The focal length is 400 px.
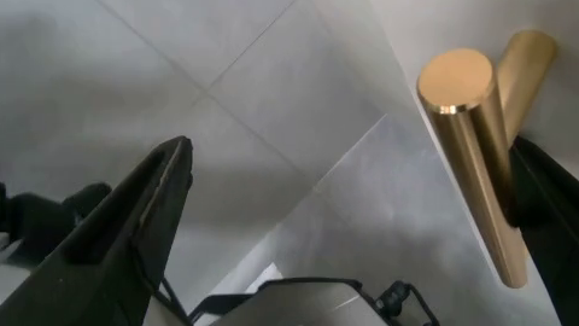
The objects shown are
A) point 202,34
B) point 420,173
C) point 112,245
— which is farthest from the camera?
point 420,173

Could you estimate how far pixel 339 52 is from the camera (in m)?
0.66

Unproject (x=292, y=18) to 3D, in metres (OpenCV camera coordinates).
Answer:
(0.005, -0.213, 0.580)

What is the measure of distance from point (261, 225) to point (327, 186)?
0.17 meters

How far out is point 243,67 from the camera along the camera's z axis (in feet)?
1.99

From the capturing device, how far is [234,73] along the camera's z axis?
60.8cm

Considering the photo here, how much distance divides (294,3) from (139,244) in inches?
21.12

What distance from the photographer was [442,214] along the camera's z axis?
2.385 feet

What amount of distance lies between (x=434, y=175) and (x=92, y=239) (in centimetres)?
75.3

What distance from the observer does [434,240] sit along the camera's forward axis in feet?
2.35

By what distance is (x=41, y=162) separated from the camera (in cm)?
59.2

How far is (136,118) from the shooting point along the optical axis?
60.2cm

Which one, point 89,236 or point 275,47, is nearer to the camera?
point 89,236

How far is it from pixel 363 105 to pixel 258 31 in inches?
11.78

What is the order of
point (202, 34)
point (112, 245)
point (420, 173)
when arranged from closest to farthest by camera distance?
point (112, 245)
point (202, 34)
point (420, 173)

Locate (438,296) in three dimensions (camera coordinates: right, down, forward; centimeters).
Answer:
(25.9, 23.2, 67.6)

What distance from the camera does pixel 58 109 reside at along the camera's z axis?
0.55 meters

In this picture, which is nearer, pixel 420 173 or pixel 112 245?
pixel 112 245

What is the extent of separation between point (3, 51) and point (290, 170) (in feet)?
1.62

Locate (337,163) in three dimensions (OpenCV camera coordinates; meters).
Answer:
(0.104, 0.001, 0.855)

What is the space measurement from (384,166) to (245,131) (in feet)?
1.03

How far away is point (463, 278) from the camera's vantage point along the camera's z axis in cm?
66.5

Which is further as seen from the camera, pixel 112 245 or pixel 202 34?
pixel 202 34
